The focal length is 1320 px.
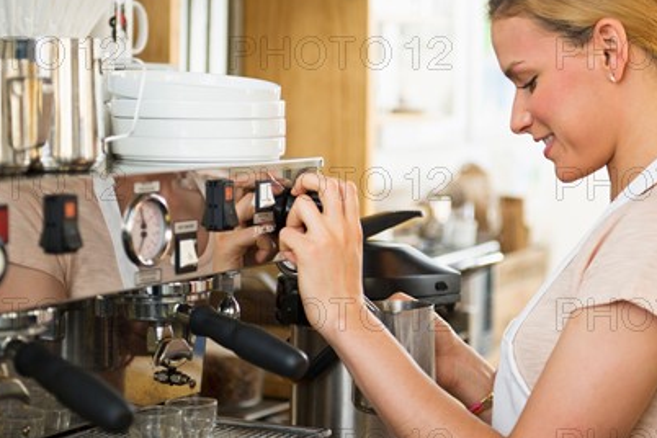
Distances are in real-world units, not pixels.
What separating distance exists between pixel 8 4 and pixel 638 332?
65 centimetres

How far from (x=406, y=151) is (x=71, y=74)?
323 cm

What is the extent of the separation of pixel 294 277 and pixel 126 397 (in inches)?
9.2

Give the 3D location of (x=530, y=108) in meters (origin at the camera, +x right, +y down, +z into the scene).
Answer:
(0.20, -0.11, 1.29)

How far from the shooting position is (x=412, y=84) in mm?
4639

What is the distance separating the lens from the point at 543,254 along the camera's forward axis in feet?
15.2

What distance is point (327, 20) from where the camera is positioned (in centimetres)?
212

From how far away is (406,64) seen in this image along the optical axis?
461cm

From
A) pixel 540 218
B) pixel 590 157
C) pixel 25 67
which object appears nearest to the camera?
pixel 25 67

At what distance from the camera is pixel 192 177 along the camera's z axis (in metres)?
1.21

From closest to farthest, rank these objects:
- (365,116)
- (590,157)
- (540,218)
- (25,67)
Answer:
1. (25,67)
2. (590,157)
3. (365,116)
4. (540,218)

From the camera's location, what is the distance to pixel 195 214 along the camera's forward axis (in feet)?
3.98

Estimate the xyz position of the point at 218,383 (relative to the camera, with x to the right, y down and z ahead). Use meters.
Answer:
(-0.16, 0.23, 1.89)

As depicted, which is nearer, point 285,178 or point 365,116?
point 285,178

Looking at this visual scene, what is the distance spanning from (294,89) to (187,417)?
3.14ft

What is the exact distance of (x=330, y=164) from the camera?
2.15m

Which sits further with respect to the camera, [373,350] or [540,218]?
[540,218]

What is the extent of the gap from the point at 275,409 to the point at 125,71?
77cm

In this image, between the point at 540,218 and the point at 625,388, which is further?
the point at 540,218

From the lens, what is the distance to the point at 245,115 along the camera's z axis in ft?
4.31

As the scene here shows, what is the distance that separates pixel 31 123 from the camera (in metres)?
1.10

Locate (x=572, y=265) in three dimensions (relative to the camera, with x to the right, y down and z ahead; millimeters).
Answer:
(237, 45, 1275)

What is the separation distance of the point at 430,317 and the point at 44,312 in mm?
556
